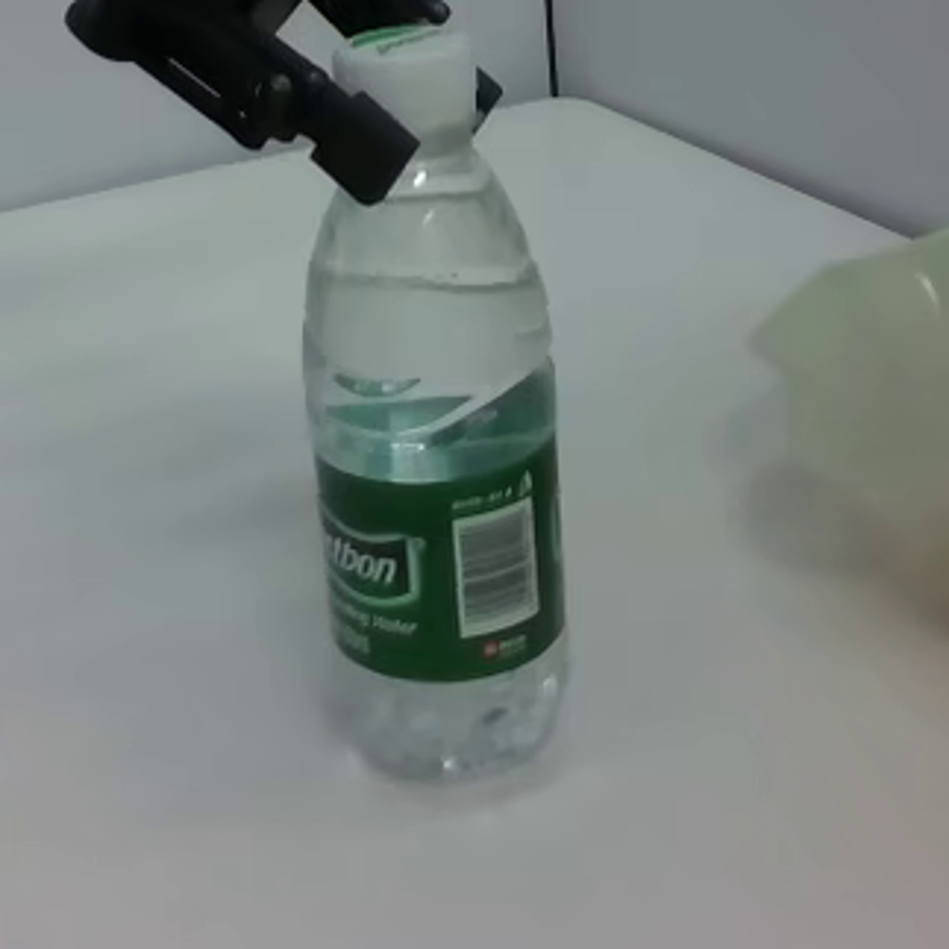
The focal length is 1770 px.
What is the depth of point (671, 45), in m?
0.928
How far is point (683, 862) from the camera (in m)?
0.416
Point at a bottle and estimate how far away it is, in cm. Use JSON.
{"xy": [427, 301], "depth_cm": 41.2}
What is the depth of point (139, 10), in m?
0.404
